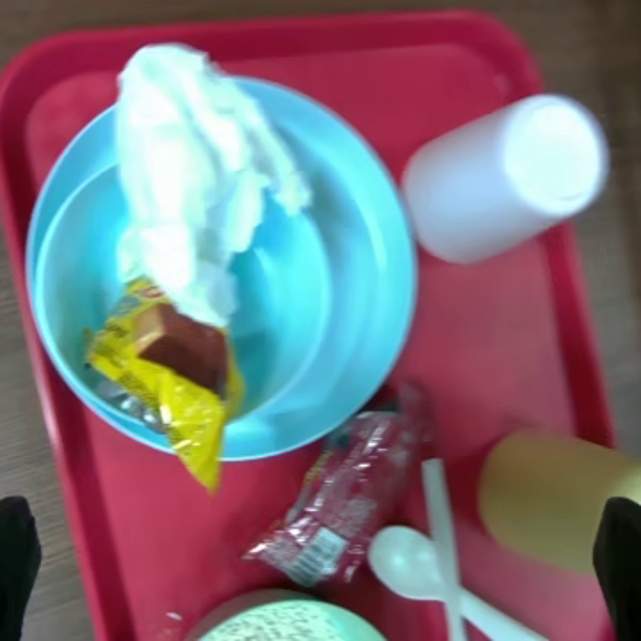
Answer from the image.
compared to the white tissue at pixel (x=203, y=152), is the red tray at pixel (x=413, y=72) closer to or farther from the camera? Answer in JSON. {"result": "farther"}
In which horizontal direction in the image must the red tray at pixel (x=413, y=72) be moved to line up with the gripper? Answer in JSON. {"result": "left"}
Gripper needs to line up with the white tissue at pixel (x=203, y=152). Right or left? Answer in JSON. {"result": "left"}
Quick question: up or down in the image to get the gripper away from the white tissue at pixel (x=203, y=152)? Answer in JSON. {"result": "down"}
